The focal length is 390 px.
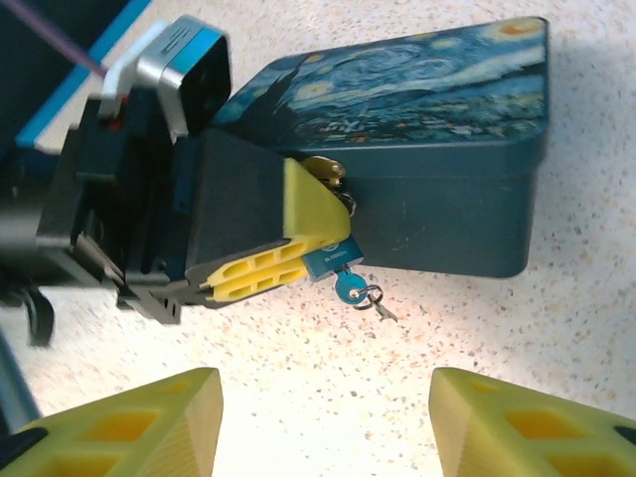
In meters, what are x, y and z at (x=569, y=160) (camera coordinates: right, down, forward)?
(0.155, -0.051, 0.238)

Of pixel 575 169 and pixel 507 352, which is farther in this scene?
pixel 575 169

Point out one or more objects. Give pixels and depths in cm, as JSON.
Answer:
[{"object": "painted blue box", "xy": [417, 120], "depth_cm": 15.9}, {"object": "padlock", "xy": [329, 260], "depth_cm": 16.7}, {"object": "key", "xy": [349, 288], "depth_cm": 16.6}]

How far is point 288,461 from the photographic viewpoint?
0.772ft

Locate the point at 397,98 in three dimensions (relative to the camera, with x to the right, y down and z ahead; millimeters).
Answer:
(36, -66, 177)

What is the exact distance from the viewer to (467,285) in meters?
0.234

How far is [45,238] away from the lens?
10.8 cm

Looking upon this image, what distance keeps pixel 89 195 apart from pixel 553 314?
225 millimetres

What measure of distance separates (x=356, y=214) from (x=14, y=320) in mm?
403

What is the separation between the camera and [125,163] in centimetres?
12.6

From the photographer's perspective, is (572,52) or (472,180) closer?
(472,180)

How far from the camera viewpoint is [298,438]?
0.782ft

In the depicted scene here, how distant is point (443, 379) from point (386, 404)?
0.158m

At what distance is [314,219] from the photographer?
15.3 cm

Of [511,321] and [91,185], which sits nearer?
[91,185]

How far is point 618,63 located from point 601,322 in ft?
0.563

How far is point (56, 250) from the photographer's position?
0.361ft

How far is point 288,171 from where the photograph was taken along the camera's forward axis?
0.151 meters
